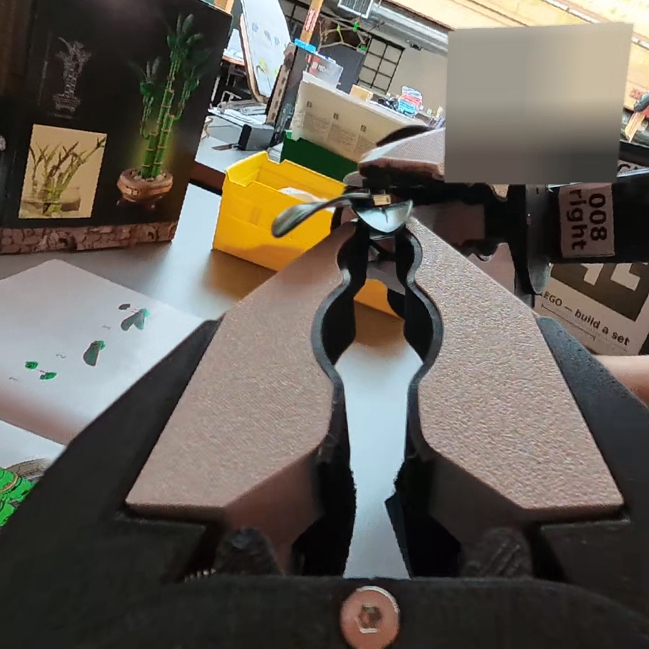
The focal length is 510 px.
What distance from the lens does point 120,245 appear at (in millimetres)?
565

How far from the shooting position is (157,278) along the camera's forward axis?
0.538m

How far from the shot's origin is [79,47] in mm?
420

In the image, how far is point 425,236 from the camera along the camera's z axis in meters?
0.118

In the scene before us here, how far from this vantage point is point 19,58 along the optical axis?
1.323 ft

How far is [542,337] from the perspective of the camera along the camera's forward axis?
87 mm

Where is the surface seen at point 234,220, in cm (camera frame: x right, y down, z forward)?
(-10.4, -13.6, 62.4)

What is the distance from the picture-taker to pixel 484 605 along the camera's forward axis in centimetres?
5.3

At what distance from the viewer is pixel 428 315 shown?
0.097 meters

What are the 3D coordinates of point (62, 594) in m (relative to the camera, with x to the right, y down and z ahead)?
(-0.028, 0.029, 0.064)

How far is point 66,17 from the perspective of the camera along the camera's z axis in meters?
0.401
